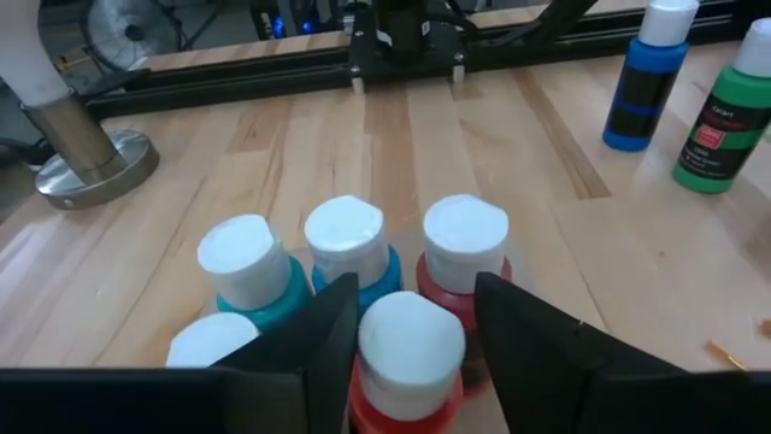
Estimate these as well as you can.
**Question:** From the camera's view, which side of the bottle located at column 657, row 47 faces away from the white cap located at column 245, row 264, right or left, so a sideways reach there won't hit the white cap located at column 245, row 264?
**Answer:** right

**Question:** Which of the bottle located at column 657, row 47 or the white cap located at column 245, row 264 survives longer if the picture is cropped upward from its bottom?
**Answer:** the bottle

**Question:** To slide the white cap located at column 245, row 264 toward the bottle located at column 657, row 47, which way do I push it, right or left, from the camera's view?
**Answer:** right

